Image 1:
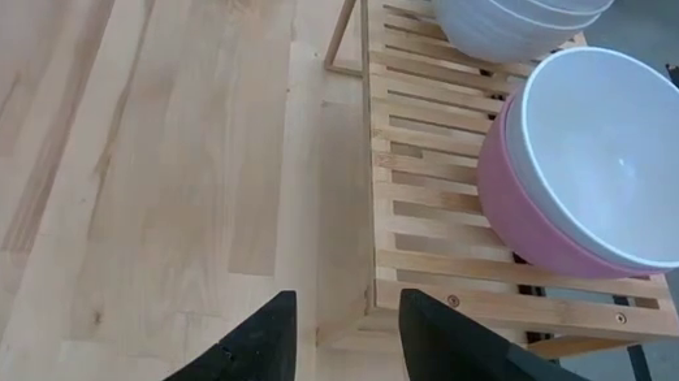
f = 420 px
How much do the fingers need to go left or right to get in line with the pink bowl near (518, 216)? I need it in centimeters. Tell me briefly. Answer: Probably 11.9 centimetres right.
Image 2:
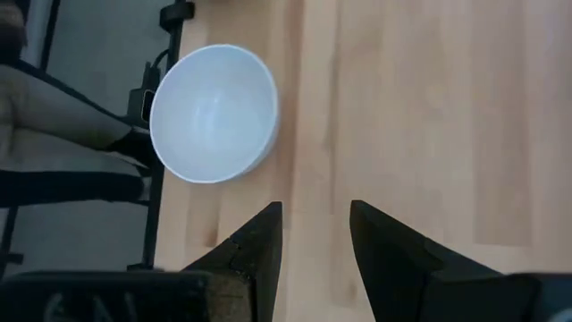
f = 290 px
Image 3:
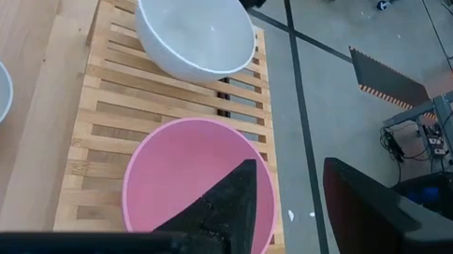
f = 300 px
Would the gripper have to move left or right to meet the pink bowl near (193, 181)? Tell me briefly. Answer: Left, that's it.
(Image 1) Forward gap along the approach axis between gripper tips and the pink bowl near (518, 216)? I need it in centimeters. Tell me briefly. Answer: Around 14.9 centimetres forward.
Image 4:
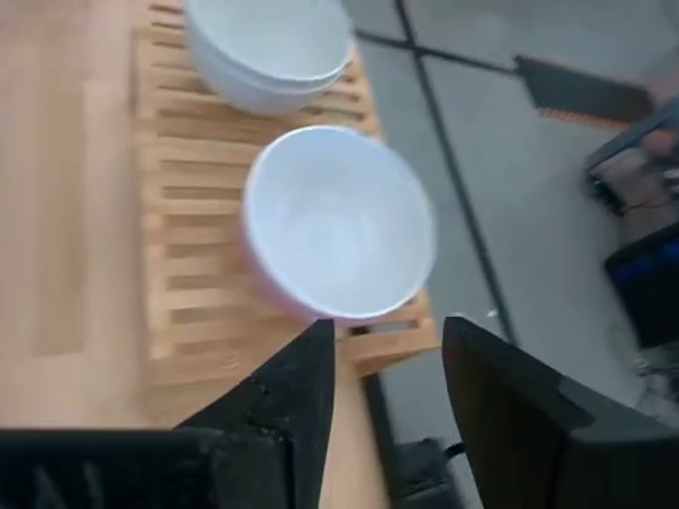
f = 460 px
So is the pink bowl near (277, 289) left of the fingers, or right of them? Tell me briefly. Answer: From what I can see, left.
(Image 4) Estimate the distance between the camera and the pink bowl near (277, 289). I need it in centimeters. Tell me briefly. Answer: Looks like 30.2 centimetres.
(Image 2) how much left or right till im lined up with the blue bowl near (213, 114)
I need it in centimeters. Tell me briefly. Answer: Just about 10.5 centimetres left.
